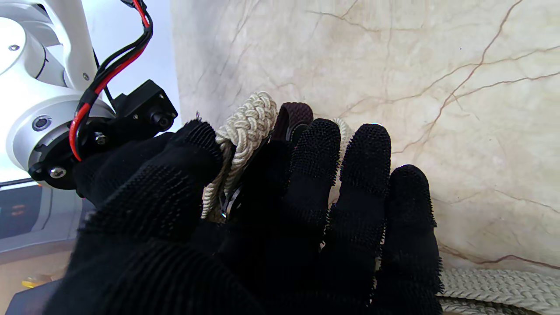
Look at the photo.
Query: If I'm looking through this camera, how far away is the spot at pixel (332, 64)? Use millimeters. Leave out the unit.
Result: 236
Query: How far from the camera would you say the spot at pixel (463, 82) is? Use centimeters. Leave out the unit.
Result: 14.9
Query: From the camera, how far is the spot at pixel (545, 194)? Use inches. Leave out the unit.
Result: 4.9
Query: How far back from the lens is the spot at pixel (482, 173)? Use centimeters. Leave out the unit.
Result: 14.8
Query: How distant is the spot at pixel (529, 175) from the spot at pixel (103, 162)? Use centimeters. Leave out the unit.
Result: 26.4
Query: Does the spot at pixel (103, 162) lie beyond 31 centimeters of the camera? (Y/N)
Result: N.
